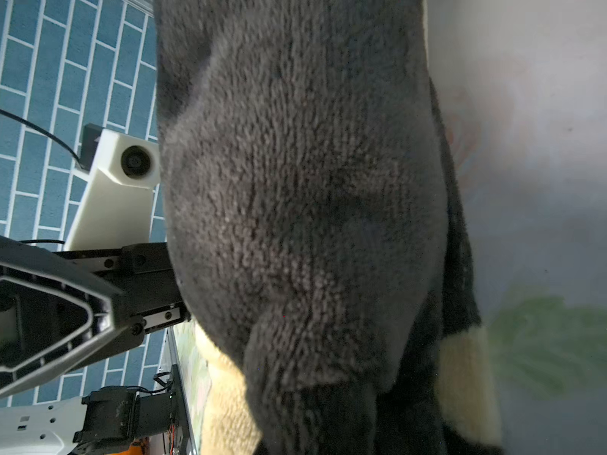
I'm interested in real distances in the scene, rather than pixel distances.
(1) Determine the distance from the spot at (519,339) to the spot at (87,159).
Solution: 249 millimetres
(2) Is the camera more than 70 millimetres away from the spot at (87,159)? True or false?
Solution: True
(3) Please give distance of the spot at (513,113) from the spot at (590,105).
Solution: 23 millimetres
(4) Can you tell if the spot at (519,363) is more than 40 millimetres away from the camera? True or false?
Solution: True
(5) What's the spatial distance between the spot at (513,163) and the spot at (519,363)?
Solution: 72 millimetres
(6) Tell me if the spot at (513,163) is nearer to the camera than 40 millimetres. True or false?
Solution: False
